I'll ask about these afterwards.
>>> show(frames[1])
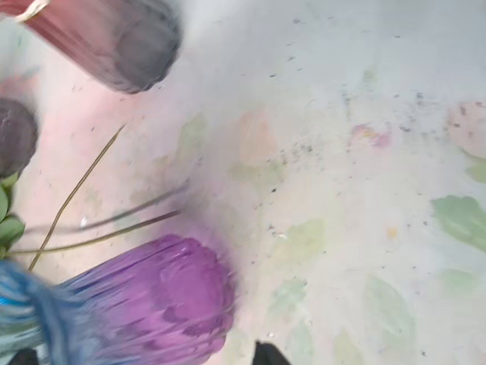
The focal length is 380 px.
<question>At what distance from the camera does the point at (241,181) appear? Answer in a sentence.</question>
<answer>The distance between the lens and the point at (241,181) is 369 millimeters.</answer>
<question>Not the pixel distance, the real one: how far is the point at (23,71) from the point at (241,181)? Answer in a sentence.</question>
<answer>The Euclidean distance from the point at (23,71) to the point at (241,181) measures 359 millimeters.</answer>
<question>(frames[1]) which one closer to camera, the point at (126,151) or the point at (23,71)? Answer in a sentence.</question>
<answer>Comparing how far the point at (126,151) and the point at (23,71) are from the camera, the nearer is the point at (126,151).</answer>
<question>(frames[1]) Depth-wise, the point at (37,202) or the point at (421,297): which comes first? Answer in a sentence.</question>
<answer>Looking at the point at (37,202) and the point at (421,297), what sits nearer the lens is the point at (421,297).</answer>
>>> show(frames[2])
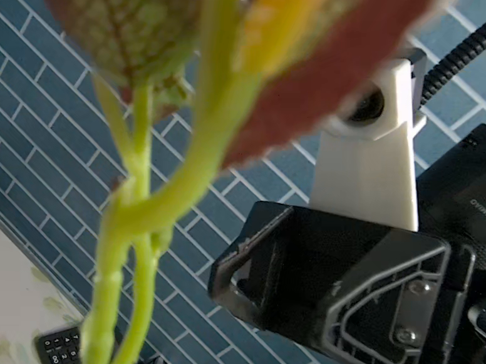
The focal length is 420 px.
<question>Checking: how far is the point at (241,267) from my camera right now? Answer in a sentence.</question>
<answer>The camera sees the point at (241,267) at a depth of 220 millimeters.</answer>
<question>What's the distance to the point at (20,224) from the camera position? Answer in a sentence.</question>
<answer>In camera coordinates, the point at (20,224) has a depth of 733 millimeters.</answer>
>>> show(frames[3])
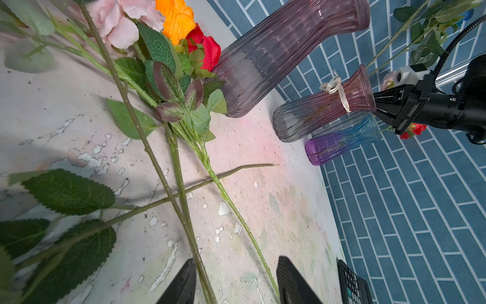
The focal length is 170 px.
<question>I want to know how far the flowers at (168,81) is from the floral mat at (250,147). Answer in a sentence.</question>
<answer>The flowers at (168,81) and the floral mat at (250,147) sit about 203 millimeters from each other.</answer>
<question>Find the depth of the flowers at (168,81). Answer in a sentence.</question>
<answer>The photo places the flowers at (168,81) at a depth of 169 millimeters.</answer>
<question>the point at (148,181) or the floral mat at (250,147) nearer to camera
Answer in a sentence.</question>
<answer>Between the floral mat at (250,147) and the point at (148,181), the nearer to the camera turns out to be the point at (148,181).</answer>
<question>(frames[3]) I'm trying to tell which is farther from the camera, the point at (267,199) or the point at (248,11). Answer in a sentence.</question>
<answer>Checking the point at (267,199) against the point at (248,11), the farther from the camera turns out to be the point at (248,11).</answer>
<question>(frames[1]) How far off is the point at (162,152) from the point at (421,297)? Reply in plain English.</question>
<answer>Straight-line distance, the point at (421,297) to the point at (162,152): 242 millimeters.</answer>
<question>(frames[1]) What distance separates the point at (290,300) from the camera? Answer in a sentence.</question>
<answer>The range from the camera to the point at (290,300) is 352 millimeters.</answer>
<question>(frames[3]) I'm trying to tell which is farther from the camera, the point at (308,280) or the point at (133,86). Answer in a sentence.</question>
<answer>Of the point at (308,280) and the point at (133,86), the one farther from the camera is the point at (308,280).</answer>
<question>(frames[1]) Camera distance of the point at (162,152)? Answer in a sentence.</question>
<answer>In camera coordinates, the point at (162,152) has a depth of 397 millimeters.</answer>
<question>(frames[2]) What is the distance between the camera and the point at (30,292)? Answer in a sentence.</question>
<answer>The camera is separated from the point at (30,292) by 620 millimeters.</answer>
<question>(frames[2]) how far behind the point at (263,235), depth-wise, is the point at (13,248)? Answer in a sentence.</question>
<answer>The distance from the camera to the point at (13,248) exceeds that to the point at (263,235) by 428 millimeters.</answer>
